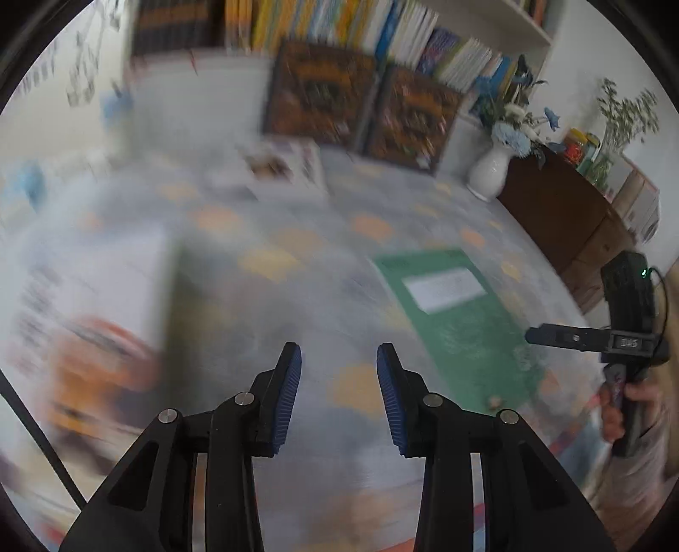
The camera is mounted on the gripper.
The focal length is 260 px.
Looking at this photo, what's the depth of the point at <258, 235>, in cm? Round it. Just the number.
27
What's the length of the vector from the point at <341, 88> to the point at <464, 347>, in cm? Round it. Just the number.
50
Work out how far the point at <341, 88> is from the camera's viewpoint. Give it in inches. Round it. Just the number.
16
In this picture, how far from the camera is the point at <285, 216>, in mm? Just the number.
308
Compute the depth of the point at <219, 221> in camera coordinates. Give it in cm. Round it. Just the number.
27
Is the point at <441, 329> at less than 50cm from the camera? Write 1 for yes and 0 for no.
1
